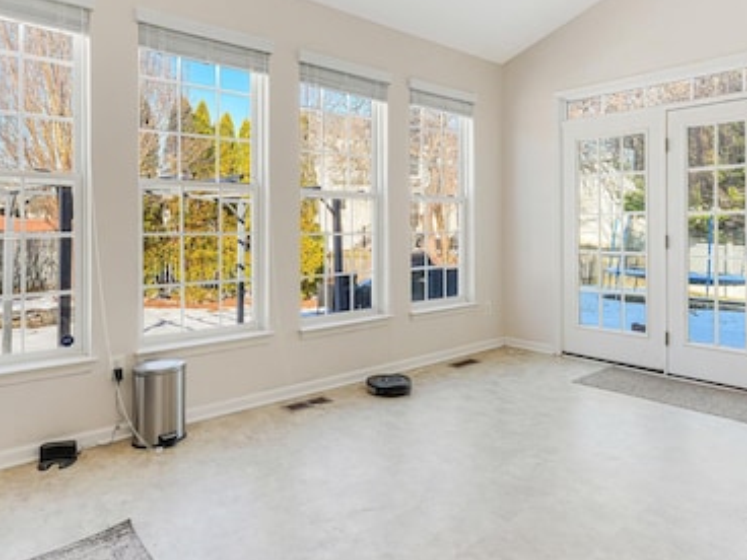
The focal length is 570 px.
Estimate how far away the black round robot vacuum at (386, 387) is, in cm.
396.9
